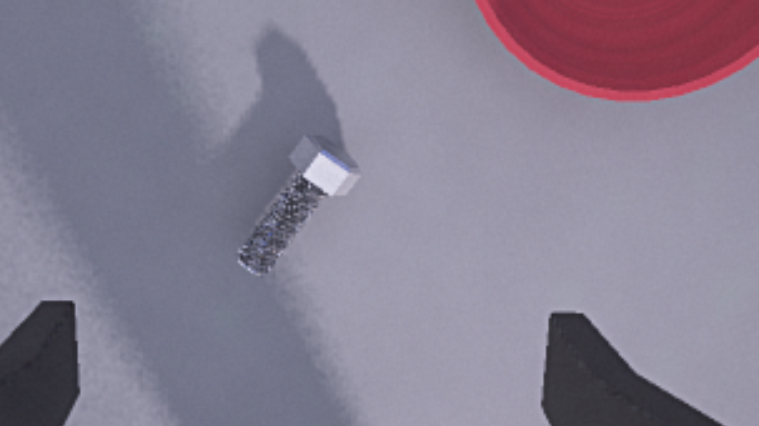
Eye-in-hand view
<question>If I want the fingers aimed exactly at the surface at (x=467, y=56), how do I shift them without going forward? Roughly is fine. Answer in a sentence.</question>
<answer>The end effector points straight at the surface at (x=467, y=56) after shifting 2 inches to the right and 1 inch up.</answer>
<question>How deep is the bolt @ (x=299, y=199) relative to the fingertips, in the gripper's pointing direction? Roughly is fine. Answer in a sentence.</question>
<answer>Looking down the gripper's axis, the fingertips are behind the bolt @ (x=299, y=199) by 4 inches.</answer>
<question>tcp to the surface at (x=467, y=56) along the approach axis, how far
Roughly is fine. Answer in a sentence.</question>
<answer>The gripper's remaining advance to be level with the surface at (x=467, y=56) is 5 inches.</answer>
